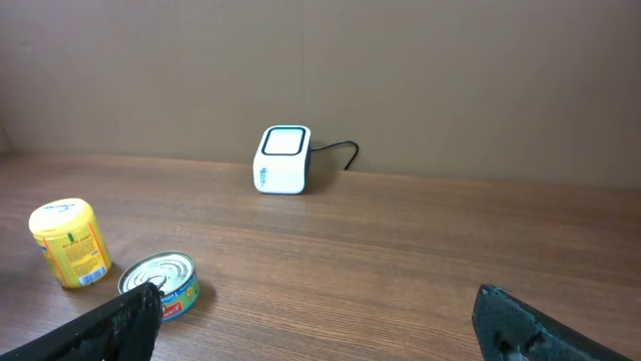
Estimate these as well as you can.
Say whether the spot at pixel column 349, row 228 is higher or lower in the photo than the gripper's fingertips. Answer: higher
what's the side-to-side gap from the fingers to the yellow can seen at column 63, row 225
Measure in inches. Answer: left 10.5 in
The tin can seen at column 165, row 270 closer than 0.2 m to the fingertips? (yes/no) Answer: no
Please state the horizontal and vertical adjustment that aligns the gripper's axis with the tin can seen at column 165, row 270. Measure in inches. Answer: left 6.3 in, then down 6.2 in
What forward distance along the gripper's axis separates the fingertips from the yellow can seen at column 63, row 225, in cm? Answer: 21.2 cm
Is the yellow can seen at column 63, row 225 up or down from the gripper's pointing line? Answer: down
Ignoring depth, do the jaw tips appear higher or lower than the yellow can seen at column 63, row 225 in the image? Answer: lower
